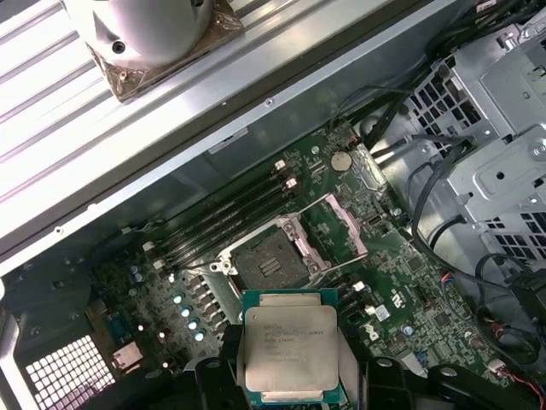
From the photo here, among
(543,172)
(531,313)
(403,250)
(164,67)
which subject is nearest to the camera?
(543,172)

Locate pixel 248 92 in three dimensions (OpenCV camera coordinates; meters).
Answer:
(-0.012, -0.065, 0.190)

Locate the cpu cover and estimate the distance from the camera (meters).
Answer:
(337, 229), 0.332 meters

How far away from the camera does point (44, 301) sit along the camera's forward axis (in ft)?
0.76

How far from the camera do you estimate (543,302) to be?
25.0 cm

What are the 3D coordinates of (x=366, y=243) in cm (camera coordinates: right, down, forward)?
(9.3, 3.3, 33.1)

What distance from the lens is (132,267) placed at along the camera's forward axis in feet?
1.07

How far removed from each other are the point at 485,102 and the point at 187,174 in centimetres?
23.3

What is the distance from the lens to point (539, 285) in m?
0.25

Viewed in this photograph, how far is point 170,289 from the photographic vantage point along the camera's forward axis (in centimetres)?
33.1

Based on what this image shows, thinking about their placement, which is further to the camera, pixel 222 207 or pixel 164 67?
pixel 164 67

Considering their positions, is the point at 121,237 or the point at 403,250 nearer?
the point at 121,237

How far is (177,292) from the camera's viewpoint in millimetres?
330

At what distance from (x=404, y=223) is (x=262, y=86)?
211mm

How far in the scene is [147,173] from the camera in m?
0.19

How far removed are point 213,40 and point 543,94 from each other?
0.30 meters

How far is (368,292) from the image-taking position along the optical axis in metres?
0.31

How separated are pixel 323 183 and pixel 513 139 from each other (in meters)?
0.16
